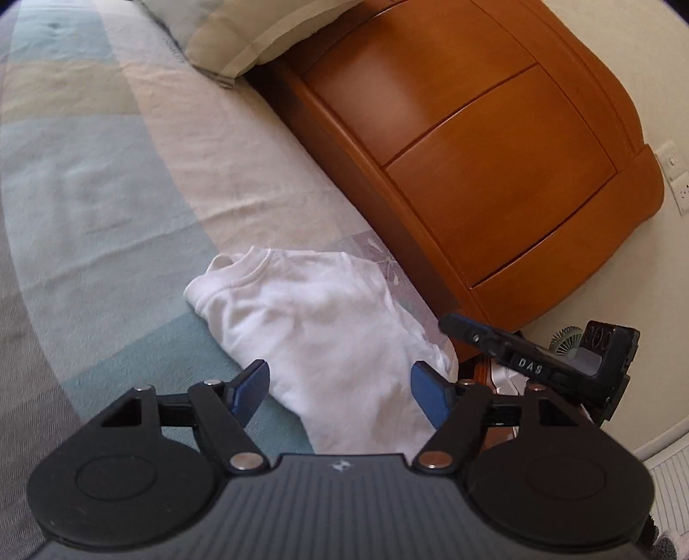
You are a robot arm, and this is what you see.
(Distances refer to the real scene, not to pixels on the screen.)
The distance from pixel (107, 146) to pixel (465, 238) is 0.54 metres.
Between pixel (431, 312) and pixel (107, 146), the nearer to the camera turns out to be pixel (107, 146).
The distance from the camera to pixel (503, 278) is 0.52 metres.
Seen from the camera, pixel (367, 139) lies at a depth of 0.54 metres.
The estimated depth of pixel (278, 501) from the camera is 0.05 metres.
